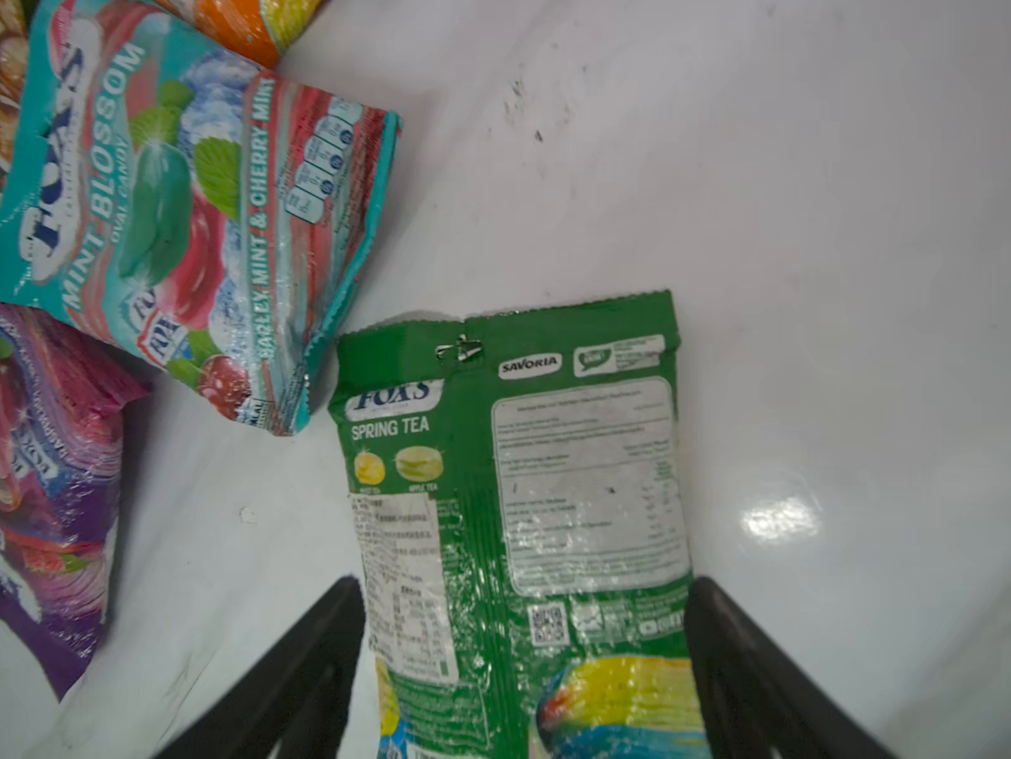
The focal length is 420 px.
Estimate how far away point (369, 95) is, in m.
0.168
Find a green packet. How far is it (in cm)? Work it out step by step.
Pixel: (521, 460)
Opposite edges: (359, 549), (685, 525)
Size in the image = √((685 - 359)² + (549 - 525)²) = 327 px
True size ≈ 11.5 cm
Depth = focal length · true size / size in the image = 420 · 11.5 / 327 = 14.8 cm
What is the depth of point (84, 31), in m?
0.155
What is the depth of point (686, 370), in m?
0.145
